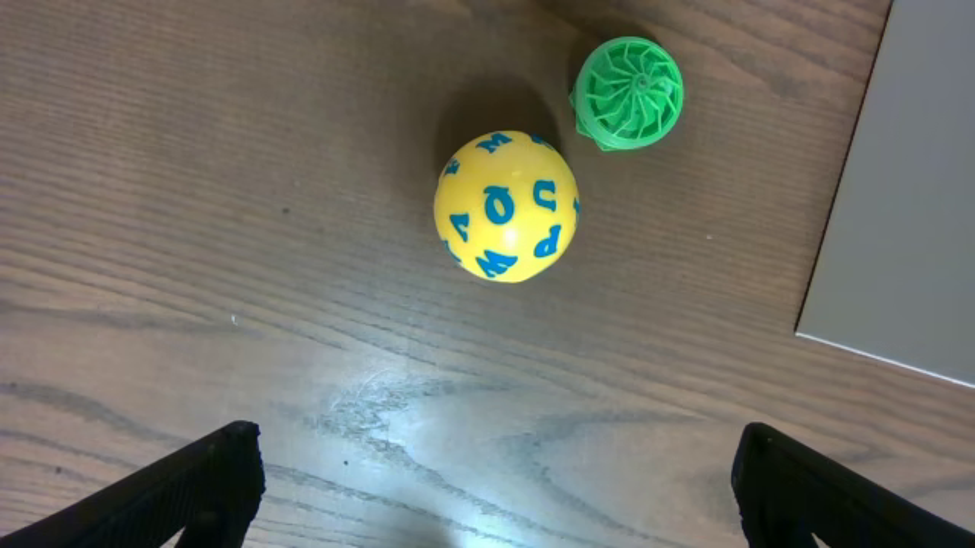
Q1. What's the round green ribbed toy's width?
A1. Maybe 5.2 cm.

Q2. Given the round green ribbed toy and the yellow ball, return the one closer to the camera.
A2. That would be the yellow ball.

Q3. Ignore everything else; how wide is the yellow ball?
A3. 6.1 cm

